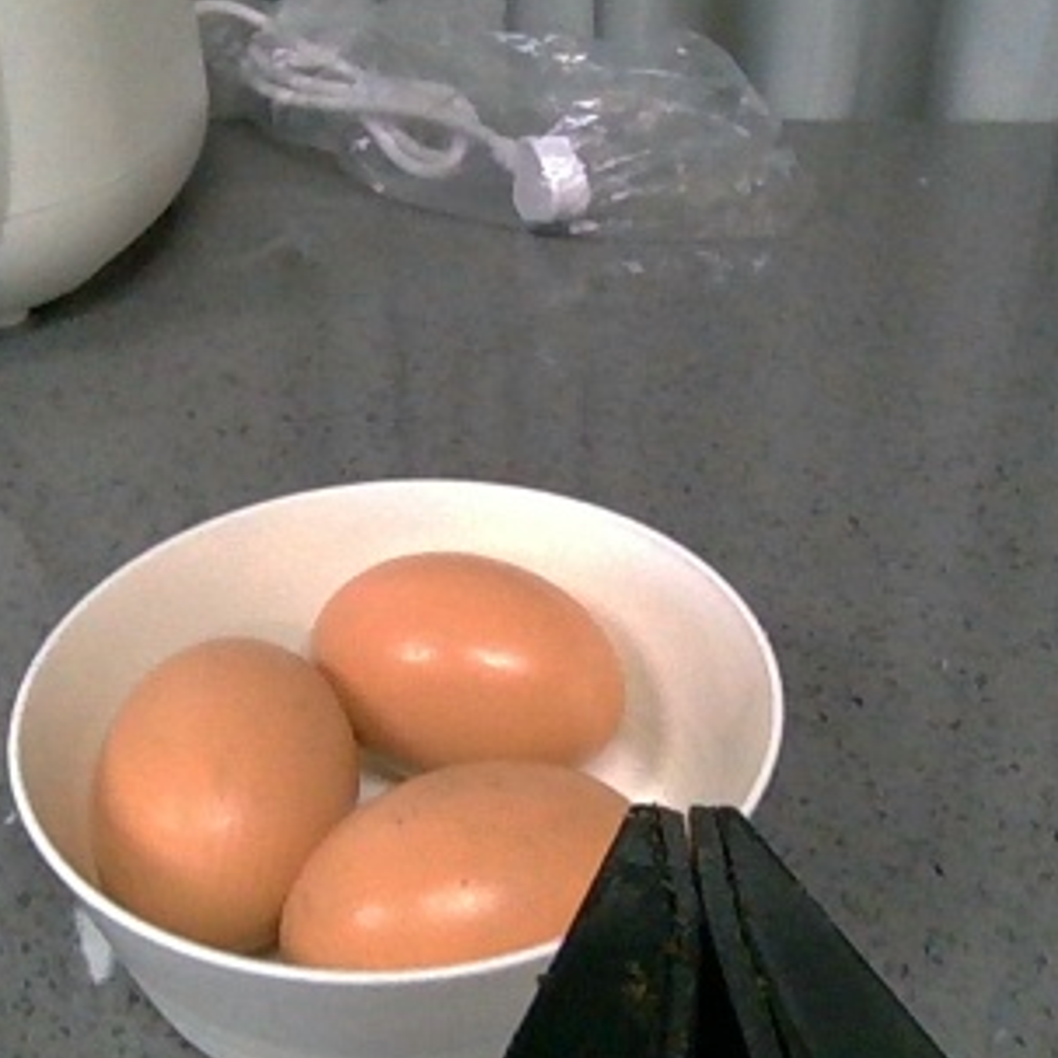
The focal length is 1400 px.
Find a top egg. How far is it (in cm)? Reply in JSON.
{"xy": [459, 658], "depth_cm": 23.5}
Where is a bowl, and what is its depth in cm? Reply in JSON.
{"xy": [343, 1038], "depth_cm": 17.9}
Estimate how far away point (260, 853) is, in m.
0.20
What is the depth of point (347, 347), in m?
0.43
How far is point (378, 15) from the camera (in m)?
0.56
